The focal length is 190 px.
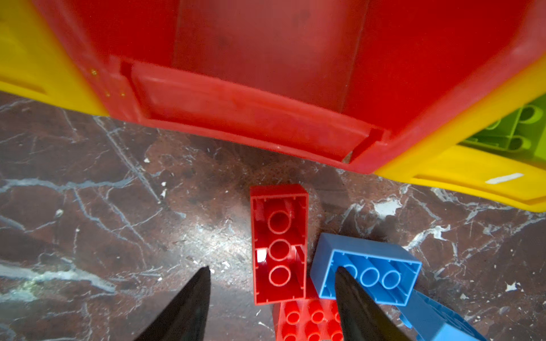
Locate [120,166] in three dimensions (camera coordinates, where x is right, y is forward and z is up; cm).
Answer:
(-8.7, 11.1, 0.2)

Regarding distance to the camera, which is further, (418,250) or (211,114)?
(418,250)

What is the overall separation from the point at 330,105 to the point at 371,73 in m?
0.03

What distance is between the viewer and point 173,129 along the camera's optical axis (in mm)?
82

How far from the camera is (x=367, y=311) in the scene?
0.214 feet

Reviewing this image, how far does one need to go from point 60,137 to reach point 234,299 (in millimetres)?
140

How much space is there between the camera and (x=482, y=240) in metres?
0.16

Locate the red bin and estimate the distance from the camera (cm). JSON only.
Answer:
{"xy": [251, 108], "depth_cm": 7.3}

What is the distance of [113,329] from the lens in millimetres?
130

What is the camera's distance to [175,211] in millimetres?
120

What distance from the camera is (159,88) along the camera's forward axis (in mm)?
67

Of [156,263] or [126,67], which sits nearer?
[126,67]

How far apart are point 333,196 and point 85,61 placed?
0.13m

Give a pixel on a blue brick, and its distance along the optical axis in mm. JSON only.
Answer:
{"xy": [369, 266], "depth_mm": 121}

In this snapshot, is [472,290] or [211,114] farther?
[472,290]

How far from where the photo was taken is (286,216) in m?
0.11

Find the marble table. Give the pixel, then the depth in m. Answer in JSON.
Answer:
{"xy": [103, 221], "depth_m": 0.116}

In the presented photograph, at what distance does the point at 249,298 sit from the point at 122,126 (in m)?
0.13

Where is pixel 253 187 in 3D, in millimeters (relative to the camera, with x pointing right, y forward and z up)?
(-11, 117, -10)

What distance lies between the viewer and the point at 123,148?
0.11 meters

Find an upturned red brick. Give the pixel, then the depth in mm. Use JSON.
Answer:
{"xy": [279, 245], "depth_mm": 115}
